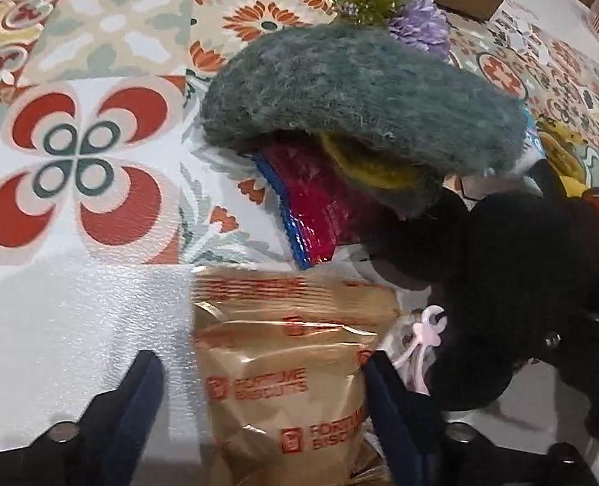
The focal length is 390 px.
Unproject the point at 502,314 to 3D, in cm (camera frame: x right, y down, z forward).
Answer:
(6.8, 2.3, 11.5)

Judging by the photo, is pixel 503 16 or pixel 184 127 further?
pixel 503 16

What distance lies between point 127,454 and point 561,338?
110 mm

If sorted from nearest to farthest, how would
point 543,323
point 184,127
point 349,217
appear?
point 543,323
point 349,217
point 184,127

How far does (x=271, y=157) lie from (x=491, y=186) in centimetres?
12.3

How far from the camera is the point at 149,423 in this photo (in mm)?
91

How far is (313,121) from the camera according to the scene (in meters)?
0.105

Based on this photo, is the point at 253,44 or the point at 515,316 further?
the point at 253,44

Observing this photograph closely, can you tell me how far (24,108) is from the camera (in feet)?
0.475

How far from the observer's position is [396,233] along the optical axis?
135 mm

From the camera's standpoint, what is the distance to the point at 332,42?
12.3cm

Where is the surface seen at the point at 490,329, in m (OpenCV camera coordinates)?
(0.068, 0.029, 0.122)

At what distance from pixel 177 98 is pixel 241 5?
0.311 ft

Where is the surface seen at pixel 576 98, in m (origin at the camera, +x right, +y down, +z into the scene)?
(0.280, -0.145, 0.293)

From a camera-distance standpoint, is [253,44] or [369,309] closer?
[369,309]

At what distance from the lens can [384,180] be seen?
0.106m

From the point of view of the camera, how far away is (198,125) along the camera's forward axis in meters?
0.162

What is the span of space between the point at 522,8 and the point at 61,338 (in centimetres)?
56.0

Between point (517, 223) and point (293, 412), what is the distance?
3.89 inches

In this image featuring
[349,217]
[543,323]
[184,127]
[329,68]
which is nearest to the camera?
[543,323]

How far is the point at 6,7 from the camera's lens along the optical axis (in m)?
0.171

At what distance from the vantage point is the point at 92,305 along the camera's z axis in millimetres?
121

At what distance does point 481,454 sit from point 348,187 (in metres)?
0.095
